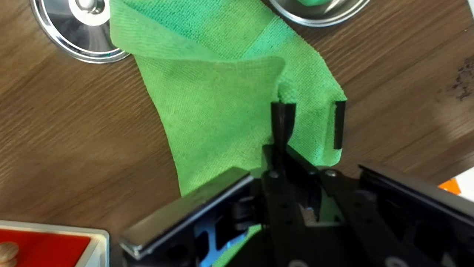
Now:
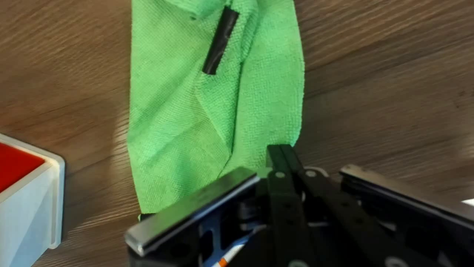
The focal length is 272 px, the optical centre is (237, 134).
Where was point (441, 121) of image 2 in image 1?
[429, 115]
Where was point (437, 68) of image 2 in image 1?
[417, 77]
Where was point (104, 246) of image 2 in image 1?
out of view
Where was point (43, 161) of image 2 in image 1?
[90, 239]
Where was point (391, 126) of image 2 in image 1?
[394, 127]
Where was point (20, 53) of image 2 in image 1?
[59, 141]
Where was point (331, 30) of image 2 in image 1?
[333, 66]
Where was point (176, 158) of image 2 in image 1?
hidden
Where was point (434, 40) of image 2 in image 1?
[410, 57]
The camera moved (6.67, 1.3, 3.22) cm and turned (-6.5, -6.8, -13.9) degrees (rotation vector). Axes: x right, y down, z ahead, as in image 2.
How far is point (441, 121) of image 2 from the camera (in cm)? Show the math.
Match in image 1: (429, 115)
Lens distortion: small
With the camera's turn undone = (429, 115) rotated by (6.5, 6.8, 13.9) degrees = (486, 137)
Parallax in x = 486 - 441 = 45 px
Pixels from centre = 486 - 237 = 249 px
Depth = (focal length · move right - pixels from centre · move ahead) / parallax = (272 · 6.67 - 249 · 3.22) / 45 = (1814.24 - 801.78) / 45 = 1012.46 / 45 = 22.5 cm
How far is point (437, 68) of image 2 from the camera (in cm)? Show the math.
Match in image 1: (417, 77)
Lens distortion: small
With the camera's turn undone = (417, 77) rotated by (6.5, 6.8, 13.9) degrees = (486, 92)
Parallax in x = 486 - 437 = 49 px
Pixels from centre = 486 - 237 = 249 px
Depth = (focal length · move right - pixels from centre · move ahead) / parallax = (272 · 6.67 - 249 · 3.22) / 49 = (1814.24 - 801.78) / 49 = 1012.46 / 49 = 20.7 cm
